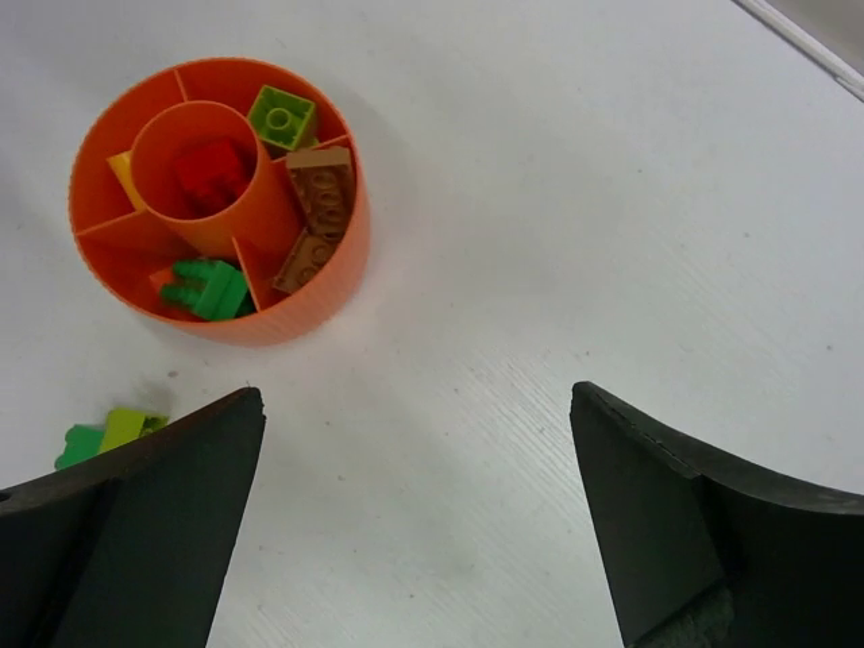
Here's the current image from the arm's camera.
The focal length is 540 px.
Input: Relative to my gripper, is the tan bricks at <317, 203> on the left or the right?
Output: My answer: left.
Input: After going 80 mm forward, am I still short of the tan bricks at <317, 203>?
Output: Yes
